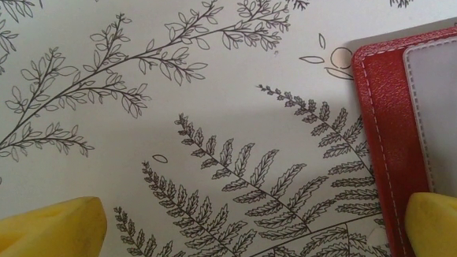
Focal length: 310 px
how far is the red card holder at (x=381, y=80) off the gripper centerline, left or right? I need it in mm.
39 mm right.
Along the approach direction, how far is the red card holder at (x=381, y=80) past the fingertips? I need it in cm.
1.9 cm.
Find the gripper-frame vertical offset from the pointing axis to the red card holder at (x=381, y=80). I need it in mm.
35 mm up.
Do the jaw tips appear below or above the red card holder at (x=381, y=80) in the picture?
Below.
